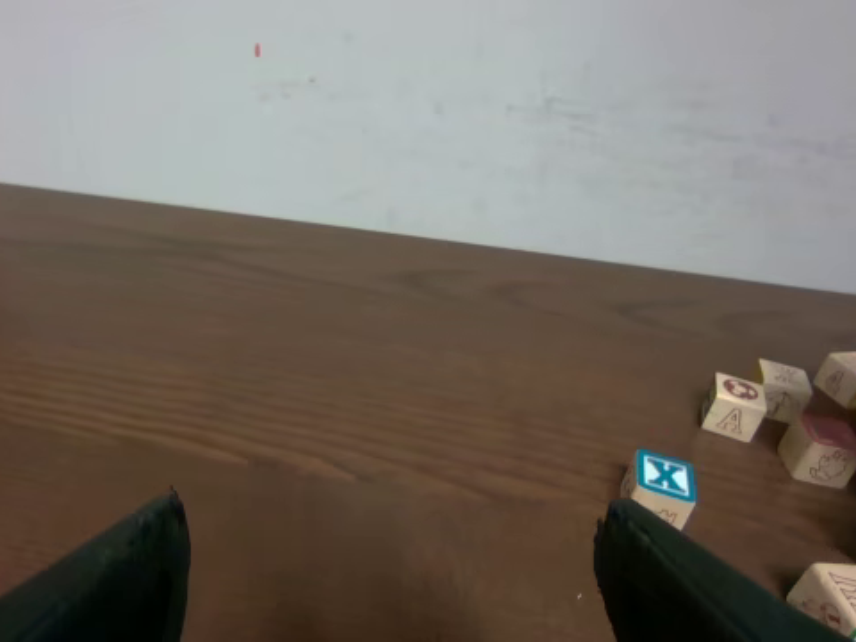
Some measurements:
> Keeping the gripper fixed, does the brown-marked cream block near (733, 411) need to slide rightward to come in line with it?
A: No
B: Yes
A: No
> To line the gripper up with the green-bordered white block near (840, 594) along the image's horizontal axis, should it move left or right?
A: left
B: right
B: right
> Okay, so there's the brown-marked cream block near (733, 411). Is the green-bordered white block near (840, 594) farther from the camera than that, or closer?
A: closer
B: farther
A: closer
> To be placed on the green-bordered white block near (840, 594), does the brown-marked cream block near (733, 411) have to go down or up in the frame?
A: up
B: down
B: down
